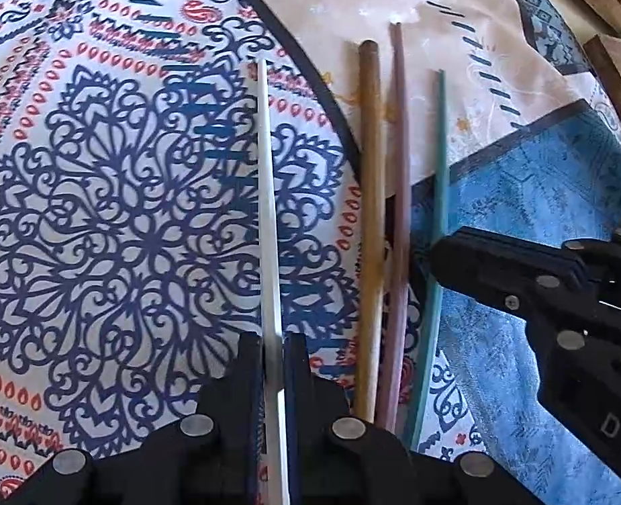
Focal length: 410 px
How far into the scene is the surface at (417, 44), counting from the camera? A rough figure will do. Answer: Around 7in.
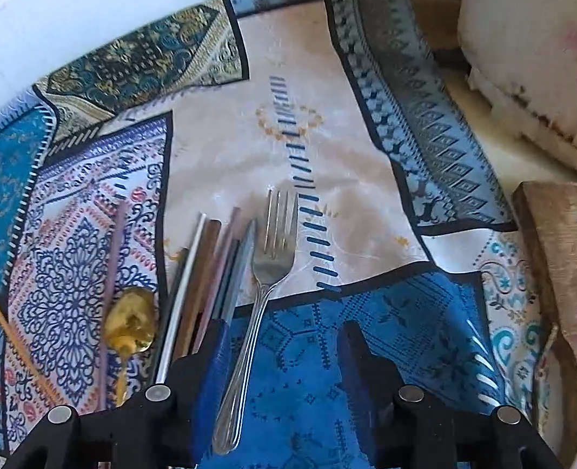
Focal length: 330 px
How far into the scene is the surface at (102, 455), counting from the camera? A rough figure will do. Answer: Around 2in.
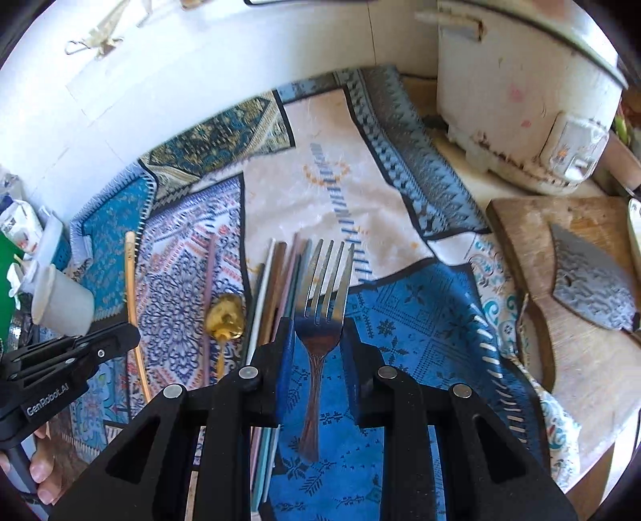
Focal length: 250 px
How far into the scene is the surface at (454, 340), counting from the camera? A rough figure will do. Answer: Around 6in.
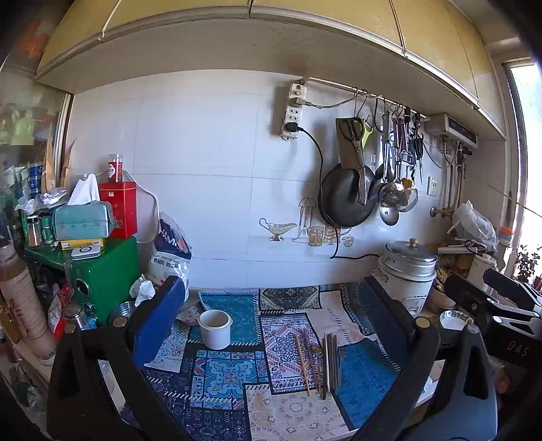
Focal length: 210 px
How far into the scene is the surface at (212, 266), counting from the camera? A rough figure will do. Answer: Around 29in.
